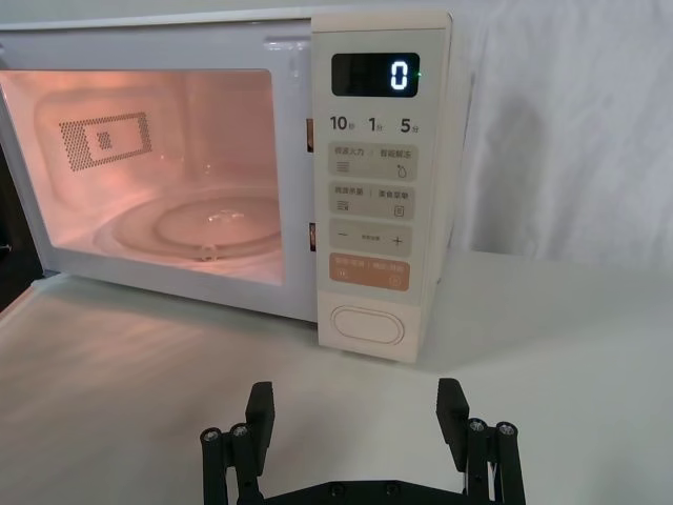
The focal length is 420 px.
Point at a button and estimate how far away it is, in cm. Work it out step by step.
Location: (368, 325)
Endpoints: (331, 318), (404, 331)
Span in pixels = sqrt((404 - 331)**2 + (331 - 318)**2) = 74 px
Physical span ~ 5.6 cm
Distance from the camera = focal length * physical span / span in pixels = 420 * 5.6 / 74 = 31.8 cm
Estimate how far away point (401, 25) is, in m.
0.228
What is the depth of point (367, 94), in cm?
24.8
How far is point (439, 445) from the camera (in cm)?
27.0
